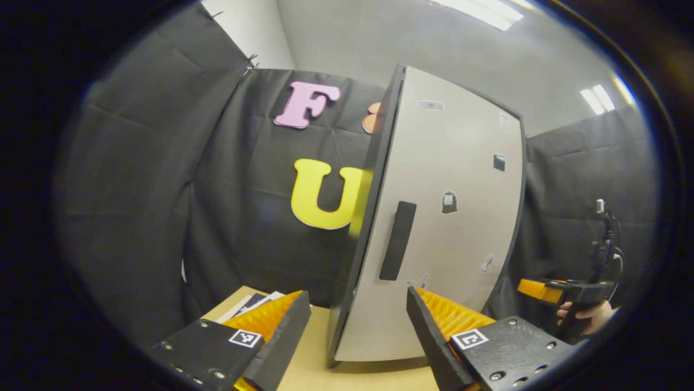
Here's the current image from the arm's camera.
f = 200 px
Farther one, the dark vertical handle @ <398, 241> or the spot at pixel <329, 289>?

spot at pixel <329, 289>

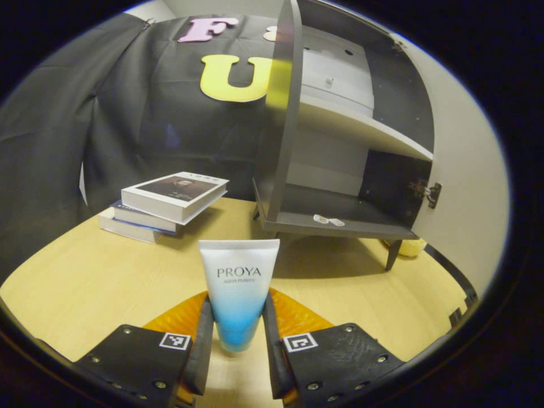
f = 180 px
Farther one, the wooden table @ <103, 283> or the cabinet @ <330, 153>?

cabinet

